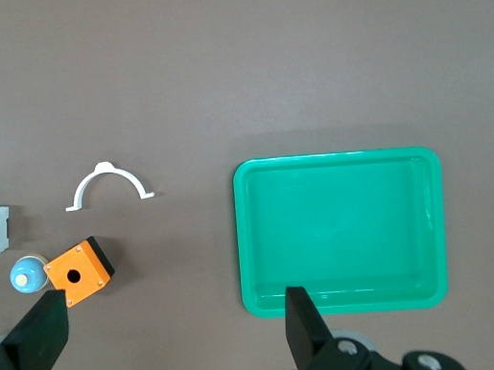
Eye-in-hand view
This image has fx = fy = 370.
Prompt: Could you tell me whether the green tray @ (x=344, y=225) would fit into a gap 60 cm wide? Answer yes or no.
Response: Yes.

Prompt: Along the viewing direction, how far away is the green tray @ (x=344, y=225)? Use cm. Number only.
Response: 62.1

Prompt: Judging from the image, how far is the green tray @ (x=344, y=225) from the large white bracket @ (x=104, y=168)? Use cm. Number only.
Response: 41.7

